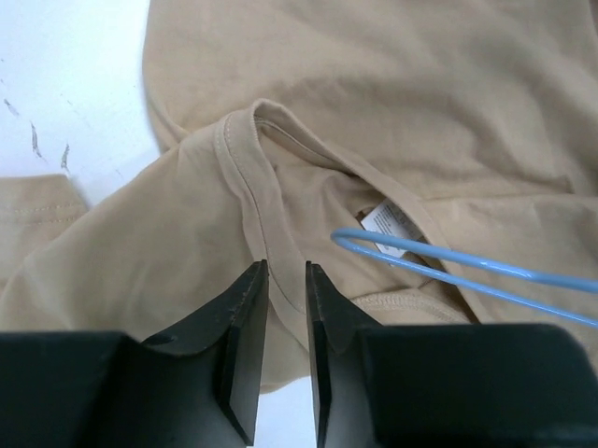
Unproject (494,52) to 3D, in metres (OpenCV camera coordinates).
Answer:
(0.097, -0.087, 0.183)

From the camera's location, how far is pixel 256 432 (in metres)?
0.241

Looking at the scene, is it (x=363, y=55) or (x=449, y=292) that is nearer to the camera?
(x=363, y=55)

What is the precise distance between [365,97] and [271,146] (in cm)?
5.7

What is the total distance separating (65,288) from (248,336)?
0.117 metres

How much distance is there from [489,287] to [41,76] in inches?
10.78

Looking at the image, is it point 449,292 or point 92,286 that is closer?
point 92,286

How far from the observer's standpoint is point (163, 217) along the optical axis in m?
0.181

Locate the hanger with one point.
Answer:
(443,255)

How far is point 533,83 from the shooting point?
188mm

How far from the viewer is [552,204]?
0.684 ft

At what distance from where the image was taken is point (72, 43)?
0.634 feet

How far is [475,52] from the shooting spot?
0.184 m

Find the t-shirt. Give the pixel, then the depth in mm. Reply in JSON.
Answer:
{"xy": [374, 112], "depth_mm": 196}

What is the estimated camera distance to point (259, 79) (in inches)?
7.74

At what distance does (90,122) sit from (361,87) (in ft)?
0.491

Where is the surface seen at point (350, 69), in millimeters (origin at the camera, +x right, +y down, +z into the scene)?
(26, -82, 193)

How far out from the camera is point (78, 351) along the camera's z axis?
33 mm

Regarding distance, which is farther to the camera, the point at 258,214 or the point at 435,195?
the point at 435,195
